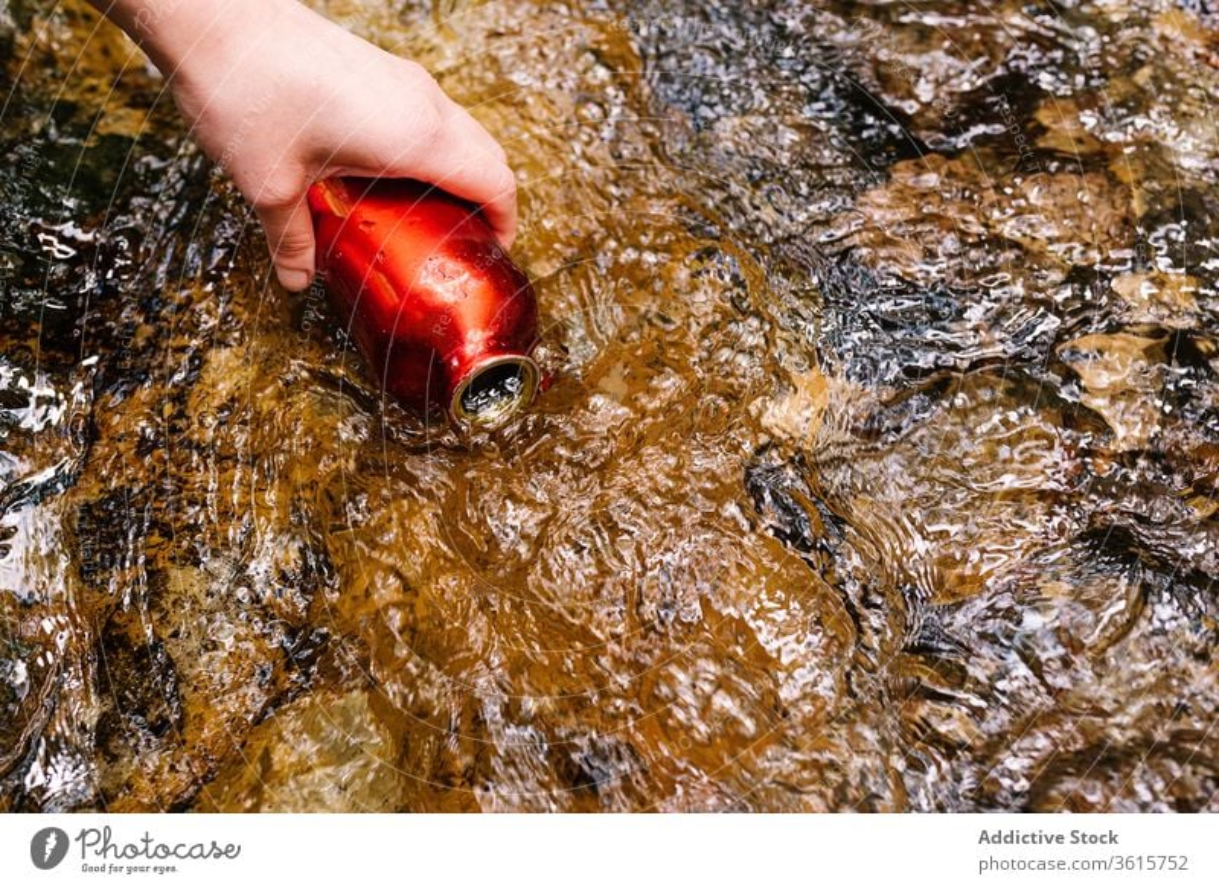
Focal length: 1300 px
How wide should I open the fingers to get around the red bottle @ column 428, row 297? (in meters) 0.077 m.
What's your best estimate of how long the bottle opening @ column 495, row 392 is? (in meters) 0.046 m.
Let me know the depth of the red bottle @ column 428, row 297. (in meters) 0.569 m.
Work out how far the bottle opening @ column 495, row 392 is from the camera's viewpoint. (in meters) 0.626 m.
